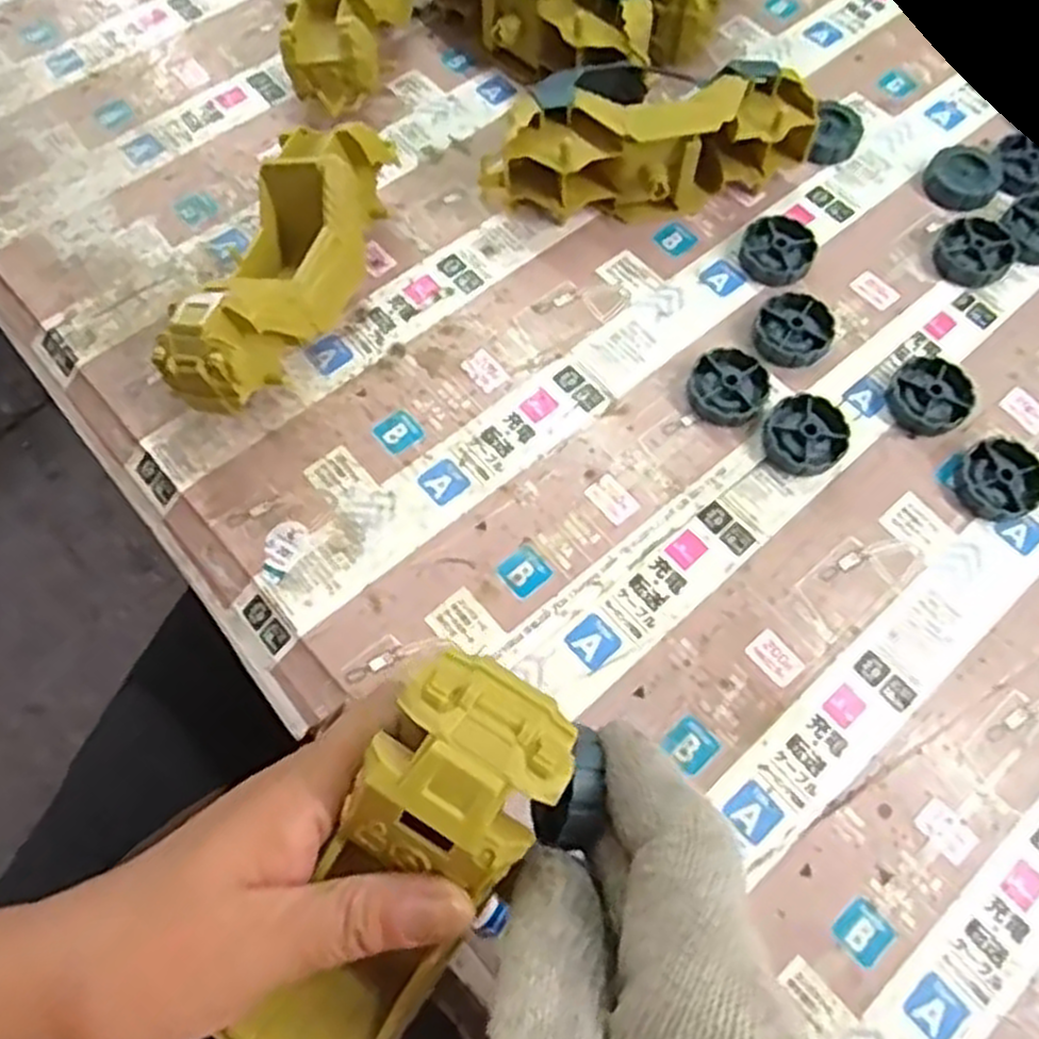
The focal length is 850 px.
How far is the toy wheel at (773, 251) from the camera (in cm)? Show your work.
Opposite edges: (738, 250), (817, 250)
Real size ≈ 4.2 cm
Size in the image = 817 - 738 = 79 px
Distance from the camera = focal length * real size / size in the image = 850 * 4.2 / 79 = 45.2 cm
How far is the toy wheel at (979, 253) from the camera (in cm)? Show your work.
Opposite edges: (931, 253), (1016, 252)
Real size ≈ 4.6 cm
Size in the image = sqrt((1016 - 931)^2 + (253 - 252)^2) = 85 px
Distance from the camera = focal length * real size / size in the image = 850 * 4.6 / 85 = 46.0 cm
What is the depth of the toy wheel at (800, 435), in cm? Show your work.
Opposite edges: (761, 435), (850, 435)
Real size ≈ 4.3 cm
Size in the image = 850 - 761 = 89 px
Distance from the camera = focal length * real size / size in the image = 850 * 4.3 / 89 = 41.1 cm
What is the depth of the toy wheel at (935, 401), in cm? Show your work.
Opposite edges: (884, 396), (976, 396)
Real size ≈ 4.5 cm
Size in the image = 976 - 884 = 92 px
Distance from the camera = focal length * real size / size in the image = 850 * 4.5 / 92 = 41.6 cm
